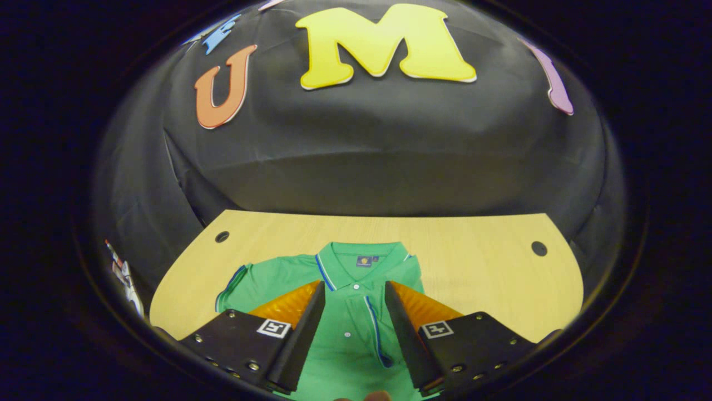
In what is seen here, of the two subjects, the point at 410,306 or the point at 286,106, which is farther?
the point at 286,106

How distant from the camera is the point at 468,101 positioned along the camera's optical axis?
0.774 feet

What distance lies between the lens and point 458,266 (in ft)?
0.907

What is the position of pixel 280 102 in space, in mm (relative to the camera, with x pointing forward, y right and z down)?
(312, -176, -267)

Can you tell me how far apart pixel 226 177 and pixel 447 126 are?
646 millimetres

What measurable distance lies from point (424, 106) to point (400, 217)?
30.0 cm

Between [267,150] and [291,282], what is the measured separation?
35.4cm

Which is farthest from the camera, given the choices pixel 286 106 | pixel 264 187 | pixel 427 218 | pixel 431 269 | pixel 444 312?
pixel 264 187

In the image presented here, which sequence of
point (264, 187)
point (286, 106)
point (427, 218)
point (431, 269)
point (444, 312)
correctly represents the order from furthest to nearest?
point (264, 187) > point (427, 218) > point (286, 106) > point (431, 269) > point (444, 312)

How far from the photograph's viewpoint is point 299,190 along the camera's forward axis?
44.8 centimetres

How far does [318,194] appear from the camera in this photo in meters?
0.445

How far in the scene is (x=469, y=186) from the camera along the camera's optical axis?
348 mm

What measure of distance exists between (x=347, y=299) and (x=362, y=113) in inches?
15.24

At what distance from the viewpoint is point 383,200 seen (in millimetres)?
422

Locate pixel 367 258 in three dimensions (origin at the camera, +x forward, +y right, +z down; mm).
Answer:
(332, 22, 117)

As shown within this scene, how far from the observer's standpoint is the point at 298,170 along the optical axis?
410 millimetres

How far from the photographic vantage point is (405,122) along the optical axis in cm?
30.0

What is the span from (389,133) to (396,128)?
19 mm

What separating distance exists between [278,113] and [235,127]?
16.0 centimetres

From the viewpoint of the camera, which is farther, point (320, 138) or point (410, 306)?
point (320, 138)

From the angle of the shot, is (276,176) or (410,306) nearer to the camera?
(410,306)

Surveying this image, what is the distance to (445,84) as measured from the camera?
0.230 m

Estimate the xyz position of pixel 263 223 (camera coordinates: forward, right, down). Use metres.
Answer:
(0.461, -0.269, 0.058)
